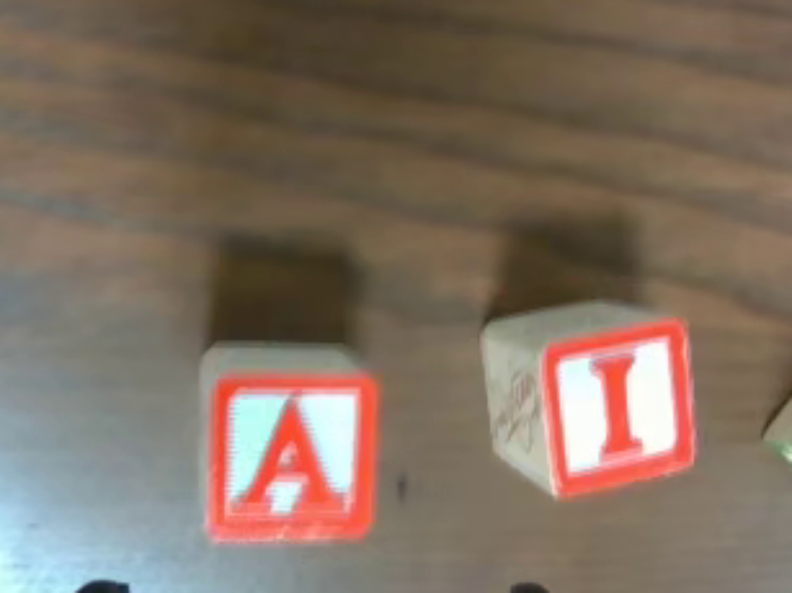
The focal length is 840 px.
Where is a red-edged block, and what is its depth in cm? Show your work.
Pixel: (292, 418)
Endpoints: (210, 457), (375, 457)
Span in the image = 375 − 210 = 165 px
Actual span ≈ 2.9 cm
Distance from the camera = focal length × actual span ÷ span in the image = 840 × 2.9 ÷ 165 = 14.8 cm
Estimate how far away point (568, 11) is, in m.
0.177
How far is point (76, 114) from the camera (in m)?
0.163
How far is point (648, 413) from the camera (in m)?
0.159
